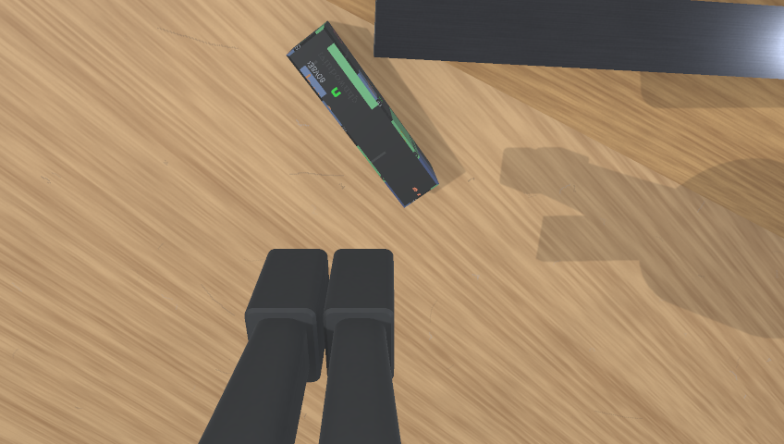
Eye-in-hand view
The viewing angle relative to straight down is 24 degrees.
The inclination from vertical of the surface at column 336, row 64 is 90 degrees.
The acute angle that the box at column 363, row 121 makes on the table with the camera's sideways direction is 55 degrees.
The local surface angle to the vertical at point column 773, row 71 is 90 degrees.
